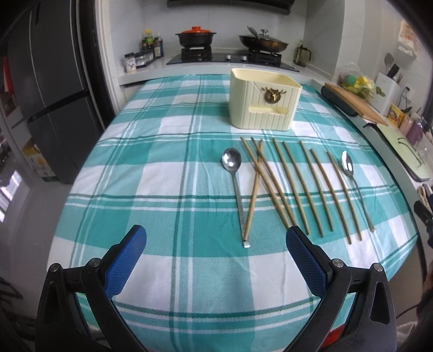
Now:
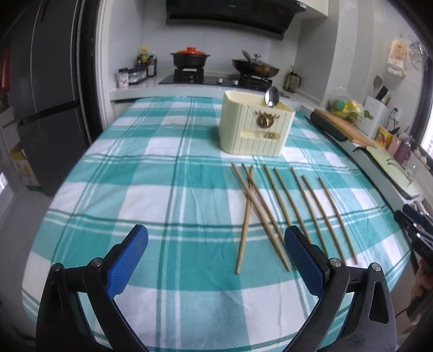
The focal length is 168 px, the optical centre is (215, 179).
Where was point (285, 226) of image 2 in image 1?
[291, 198]
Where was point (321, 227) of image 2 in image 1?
[327, 201]
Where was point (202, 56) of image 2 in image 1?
[208, 34]
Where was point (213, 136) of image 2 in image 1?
[223, 111]
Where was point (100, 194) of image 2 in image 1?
[118, 174]
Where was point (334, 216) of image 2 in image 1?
[341, 190]
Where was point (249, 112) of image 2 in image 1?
[256, 88]
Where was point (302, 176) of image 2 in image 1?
[310, 150]
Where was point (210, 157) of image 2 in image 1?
[220, 133]
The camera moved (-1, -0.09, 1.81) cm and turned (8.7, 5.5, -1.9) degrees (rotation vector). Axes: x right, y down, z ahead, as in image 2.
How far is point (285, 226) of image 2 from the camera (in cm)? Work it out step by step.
In image 1: (291, 198)
Lens distortion: too large to triangulate
Depth by eye ≈ 24.1 cm
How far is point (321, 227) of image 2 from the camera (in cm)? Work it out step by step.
In image 1: (327, 201)
Lens distortion: too large to triangulate
Depth by eye ≈ 24.2 cm
